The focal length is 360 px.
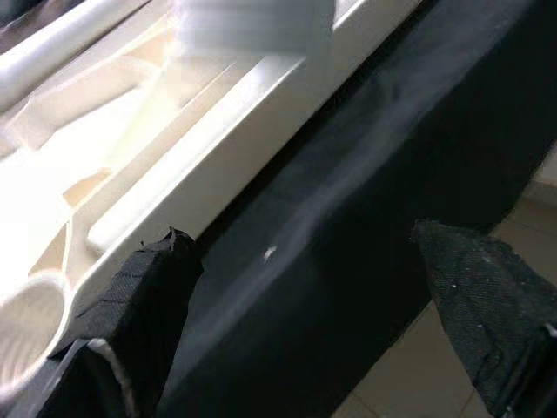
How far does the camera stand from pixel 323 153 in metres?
0.169

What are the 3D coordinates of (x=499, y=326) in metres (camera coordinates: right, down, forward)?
(0.042, 0.023, 0.067)

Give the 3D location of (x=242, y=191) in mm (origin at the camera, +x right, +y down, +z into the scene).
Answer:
(-19, -8, 171)

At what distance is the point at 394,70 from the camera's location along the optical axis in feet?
0.611

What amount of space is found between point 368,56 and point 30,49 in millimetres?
325

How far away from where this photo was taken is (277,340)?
0.476ft

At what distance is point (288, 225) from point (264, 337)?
0.047 m

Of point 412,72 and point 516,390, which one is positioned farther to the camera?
point 412,72

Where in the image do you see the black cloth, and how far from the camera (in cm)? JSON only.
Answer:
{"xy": [348, 192], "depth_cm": 15.2}

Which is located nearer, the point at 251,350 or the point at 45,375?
the point at 45,375

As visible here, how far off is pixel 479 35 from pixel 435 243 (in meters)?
0.141

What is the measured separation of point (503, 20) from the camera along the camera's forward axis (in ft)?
0.579

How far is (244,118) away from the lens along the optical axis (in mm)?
151

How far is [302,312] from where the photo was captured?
14.9 cm

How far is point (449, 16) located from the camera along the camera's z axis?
0.195 meters

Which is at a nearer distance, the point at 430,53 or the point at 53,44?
the point at 430,53

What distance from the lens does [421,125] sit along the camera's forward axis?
16.1 cm

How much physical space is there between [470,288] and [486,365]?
15 millimetres
